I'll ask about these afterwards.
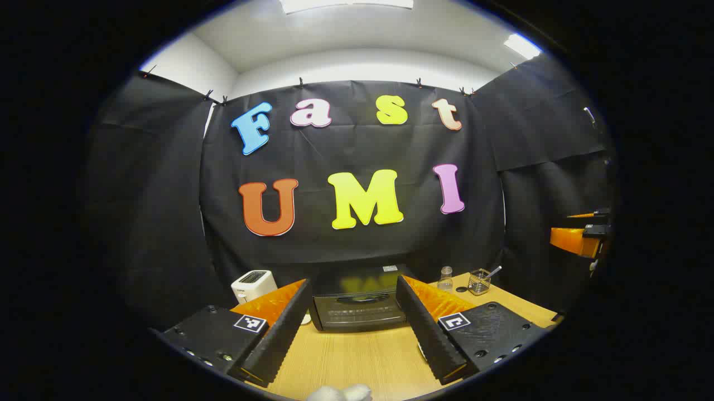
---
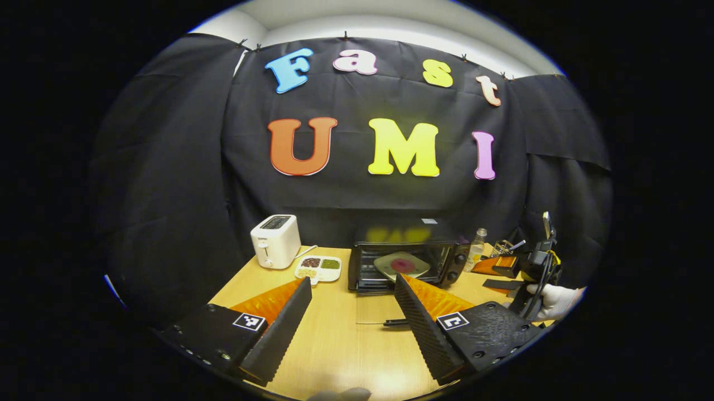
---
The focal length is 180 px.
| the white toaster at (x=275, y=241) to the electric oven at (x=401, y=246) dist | 0.357 m |
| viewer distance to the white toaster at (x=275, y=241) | 0.481 m |
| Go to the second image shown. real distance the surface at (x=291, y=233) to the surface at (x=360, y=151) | 0.450 m |
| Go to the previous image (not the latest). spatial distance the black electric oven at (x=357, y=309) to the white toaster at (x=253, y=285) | 0.358 m |
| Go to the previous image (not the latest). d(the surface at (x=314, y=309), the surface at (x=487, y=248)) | 0.942 m |
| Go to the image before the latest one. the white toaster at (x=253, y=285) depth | 0.475 m |
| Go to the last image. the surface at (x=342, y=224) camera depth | 0.737 m |
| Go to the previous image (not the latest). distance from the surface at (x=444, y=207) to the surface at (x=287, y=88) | 1.152 m |
